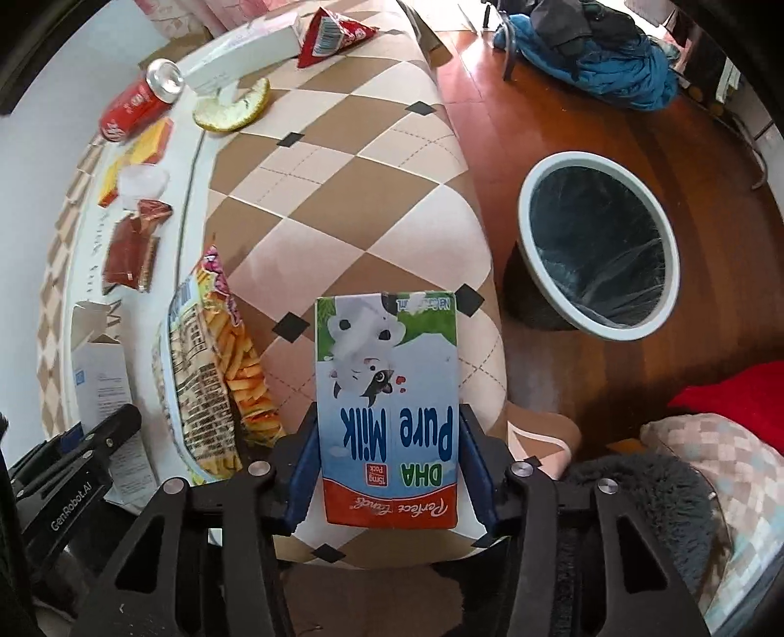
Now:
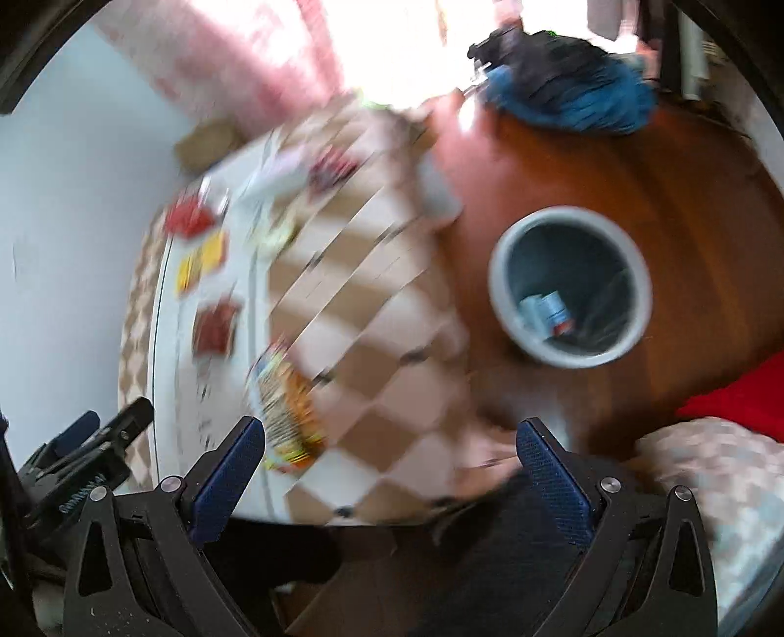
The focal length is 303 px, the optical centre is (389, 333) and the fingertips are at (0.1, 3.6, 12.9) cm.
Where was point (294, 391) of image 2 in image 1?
[233, 358]
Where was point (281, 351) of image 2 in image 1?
[210, 275]
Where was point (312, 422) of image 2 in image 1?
[266, 415]
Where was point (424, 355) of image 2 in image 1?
[479, 296]
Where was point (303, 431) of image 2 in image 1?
[252, 432]
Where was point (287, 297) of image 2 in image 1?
[237, 192]
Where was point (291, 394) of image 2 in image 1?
[227, 362]
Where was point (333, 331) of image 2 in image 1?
[311, 248]
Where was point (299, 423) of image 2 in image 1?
[244, 418]
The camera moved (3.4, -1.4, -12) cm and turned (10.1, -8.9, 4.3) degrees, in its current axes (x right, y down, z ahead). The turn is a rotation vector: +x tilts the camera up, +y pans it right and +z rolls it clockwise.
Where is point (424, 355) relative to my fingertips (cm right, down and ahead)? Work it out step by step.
In image 1: (479, 296)
Lens distortion: small
With the camera's turn undone = (479, 296) rotated by (-10.1, 8.9, -4.3) degrees = (531, 340)
Shift in x = 531 - 424 = 107 px
Pixels from centre = 531 - 389 = 142 px
Depth = (focal length × move right - pixels from centre × move ahead) / shift = (303 × 3.4 - 142 × (-12)) / 107 = (1030.2 - (-1704)) / 107 = 2734.2 / 107 = 25.6 cm
Right of the camera = (x - centre x) × depth / focal length = (424 - 389) × 25.6 / 303 = 3.0 cm
Down from the camera = (y - centre y) × depth / focal length = (355 - 333) × 25.6 / 303 = 1.9 cm
Offset = (right, down, depth) - fingertips = (3.0, 1.9, 25.6) - (0.1, 3.6, 12.9) = (2.9, -1.7, 12.7) cm
If I closed now, would that point be between the fingertips? no
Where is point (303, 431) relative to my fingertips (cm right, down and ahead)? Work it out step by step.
In image 1: (252, 432)
Lens distortion: noticeable, but triangulation still works here
With the camera's turn undone = (252, 432) rotated by (-10.1, 8.9, -4.3) degrees = (307, 497)
Shift in y = 497 - 431 = 66 px
Pixels from centre = 497 - 333 = 164 px
Depth = (focal length × move down - pixels from centre × move ahead) / shift = (303 × (-1.4) - 164 × (-12)) / 66 = (-424.2 - (-1968)) / 66 = 1543.8 / 66 = 23.4 cm
Right of the camera ≈ -7.2 cm
Down from the camera ≈ 8.1 cm
Offset = (right, down, depth) - fingertips = (-7.2, 8.1, 23.4) - (0.1, 3.6, 12.9) = (-7.3, 4.5, 10.5) cm
If I closed now, would that point be between the fingertips? no
